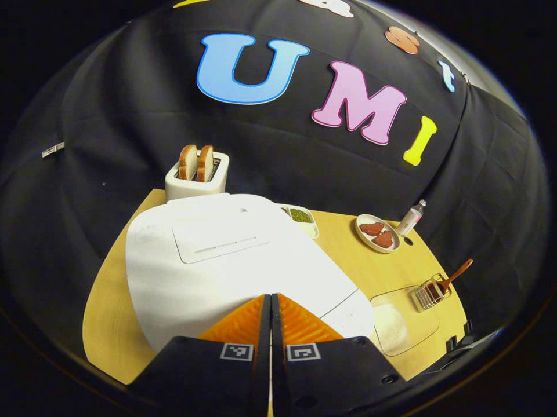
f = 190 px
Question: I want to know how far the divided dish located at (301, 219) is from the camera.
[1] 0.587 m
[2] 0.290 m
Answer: 1

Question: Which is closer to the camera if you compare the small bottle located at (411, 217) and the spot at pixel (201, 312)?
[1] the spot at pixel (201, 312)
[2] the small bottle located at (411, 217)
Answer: 1

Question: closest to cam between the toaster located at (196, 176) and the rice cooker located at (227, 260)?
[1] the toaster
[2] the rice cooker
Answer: 2

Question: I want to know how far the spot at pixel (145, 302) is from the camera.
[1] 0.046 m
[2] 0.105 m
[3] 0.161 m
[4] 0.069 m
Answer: 2

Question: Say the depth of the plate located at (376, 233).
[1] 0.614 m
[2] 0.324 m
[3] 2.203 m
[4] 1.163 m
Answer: 1

